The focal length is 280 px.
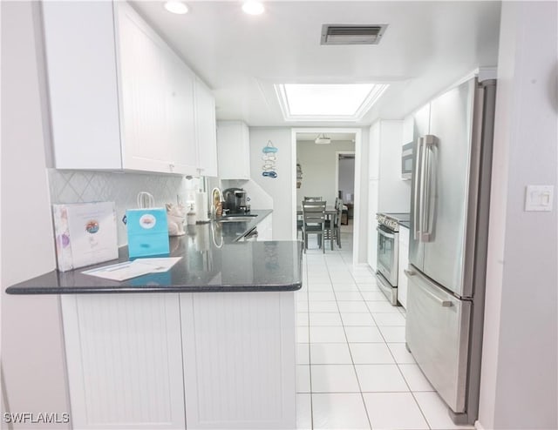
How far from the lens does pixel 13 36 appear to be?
1170 mm

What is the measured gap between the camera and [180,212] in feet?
7.23

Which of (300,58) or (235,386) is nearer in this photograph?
(235,386)

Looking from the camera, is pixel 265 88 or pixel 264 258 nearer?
pixel 264 258

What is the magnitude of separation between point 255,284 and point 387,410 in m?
1.17

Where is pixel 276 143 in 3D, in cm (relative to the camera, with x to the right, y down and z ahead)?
(-3, -112, 435)

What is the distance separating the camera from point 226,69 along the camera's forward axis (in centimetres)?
210

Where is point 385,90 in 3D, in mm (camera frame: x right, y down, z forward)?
(999, -1162, 2623)

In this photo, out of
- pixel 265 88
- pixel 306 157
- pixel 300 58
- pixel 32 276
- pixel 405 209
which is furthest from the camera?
pixel 306 157

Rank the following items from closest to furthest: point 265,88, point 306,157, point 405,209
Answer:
point 265,88, point 405,209, point 306,157

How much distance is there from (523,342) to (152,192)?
8.00ft

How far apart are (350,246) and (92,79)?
512 cm

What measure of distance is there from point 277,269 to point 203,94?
1764 mm

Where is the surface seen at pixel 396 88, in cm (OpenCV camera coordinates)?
(106, -114, 253)

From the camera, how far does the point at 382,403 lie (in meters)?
1.63

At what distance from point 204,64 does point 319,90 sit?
144 centimetres

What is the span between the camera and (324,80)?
2.32m

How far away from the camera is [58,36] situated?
121 centimetres

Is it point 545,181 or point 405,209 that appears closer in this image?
point 545,181

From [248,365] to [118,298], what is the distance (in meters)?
0.64

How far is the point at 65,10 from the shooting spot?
1.20 m

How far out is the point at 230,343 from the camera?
4.07 ft

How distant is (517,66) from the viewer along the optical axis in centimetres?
121
